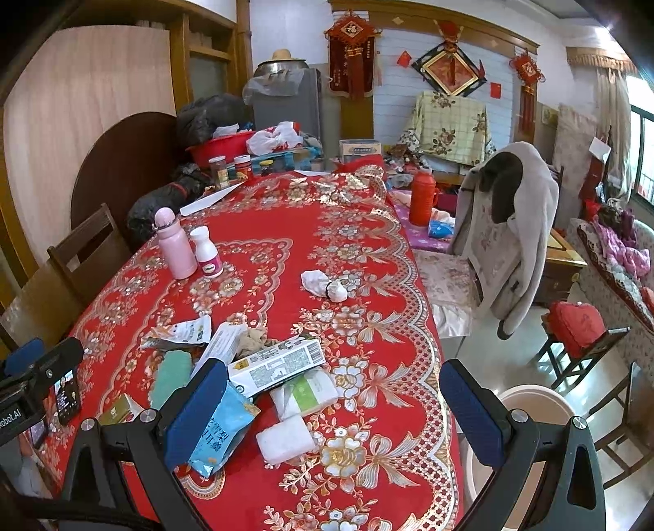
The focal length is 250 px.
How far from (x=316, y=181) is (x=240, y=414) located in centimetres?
76.4

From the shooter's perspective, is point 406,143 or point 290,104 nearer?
point 290,104

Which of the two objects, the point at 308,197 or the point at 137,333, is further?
the point at 308,197

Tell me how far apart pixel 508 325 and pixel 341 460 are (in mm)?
776

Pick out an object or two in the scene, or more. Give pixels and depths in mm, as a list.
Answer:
- white carton (278,364): 284 mm
- white foam block (284,439): 229 mm

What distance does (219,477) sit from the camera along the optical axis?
8.36 inches

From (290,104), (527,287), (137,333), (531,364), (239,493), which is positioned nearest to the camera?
(239,493)

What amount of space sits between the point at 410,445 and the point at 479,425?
218mm

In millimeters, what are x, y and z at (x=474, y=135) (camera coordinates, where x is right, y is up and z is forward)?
(1605, 1705, 2040)

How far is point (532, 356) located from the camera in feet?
3.491

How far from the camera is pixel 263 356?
0.969ft

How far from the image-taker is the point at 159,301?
458 mm

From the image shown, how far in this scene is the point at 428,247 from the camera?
114.1 cm

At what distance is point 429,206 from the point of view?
1211 mm

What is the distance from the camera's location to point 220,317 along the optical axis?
0.416 metres

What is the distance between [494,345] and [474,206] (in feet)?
2.589

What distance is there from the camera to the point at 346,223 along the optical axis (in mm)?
665

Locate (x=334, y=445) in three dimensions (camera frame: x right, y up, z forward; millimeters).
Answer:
(6, -175, 248)
